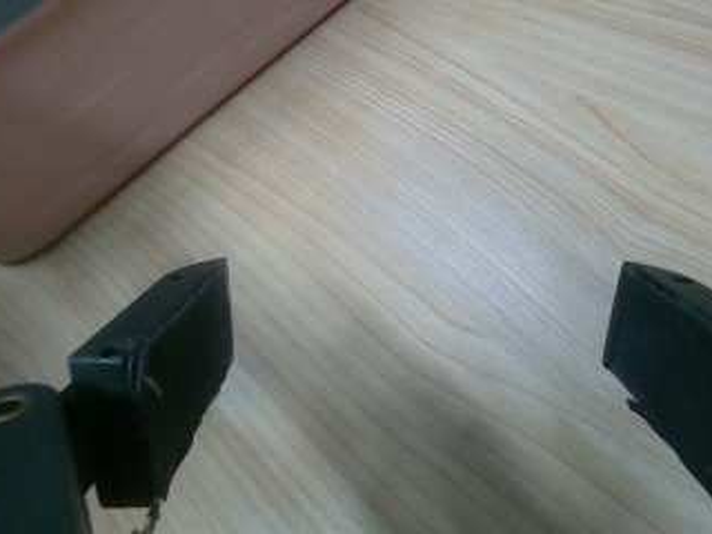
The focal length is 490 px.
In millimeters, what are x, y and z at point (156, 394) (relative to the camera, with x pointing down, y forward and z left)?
(18, 70, 28)

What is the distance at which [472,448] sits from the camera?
13.0 cm

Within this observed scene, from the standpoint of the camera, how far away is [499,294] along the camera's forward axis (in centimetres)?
14.8

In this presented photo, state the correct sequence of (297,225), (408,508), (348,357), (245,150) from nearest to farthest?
1. (408,508)
2. (348,357)
3. (297,225)
4. (245,150)

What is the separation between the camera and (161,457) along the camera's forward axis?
7.1 cm

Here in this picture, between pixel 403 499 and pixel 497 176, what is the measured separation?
0.11m

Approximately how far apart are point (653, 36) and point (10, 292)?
0.899ft

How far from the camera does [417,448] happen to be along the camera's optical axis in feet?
0.44

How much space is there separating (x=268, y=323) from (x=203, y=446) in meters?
0.04

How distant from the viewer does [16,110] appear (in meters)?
0.16

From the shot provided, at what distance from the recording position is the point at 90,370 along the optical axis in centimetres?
6.3

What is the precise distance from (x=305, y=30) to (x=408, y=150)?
92 mm

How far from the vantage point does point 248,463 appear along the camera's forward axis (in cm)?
14.3

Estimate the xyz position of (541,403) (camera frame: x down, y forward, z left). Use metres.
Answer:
(0.037, 0.131, -0.051)

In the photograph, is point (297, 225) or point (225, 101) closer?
point (297, 225)

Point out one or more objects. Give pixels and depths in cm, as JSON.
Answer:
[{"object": "bin wall", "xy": [67, 145], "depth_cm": 18.4}]

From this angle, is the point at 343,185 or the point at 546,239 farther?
the point at 343,185

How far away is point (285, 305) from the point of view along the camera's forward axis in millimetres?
165
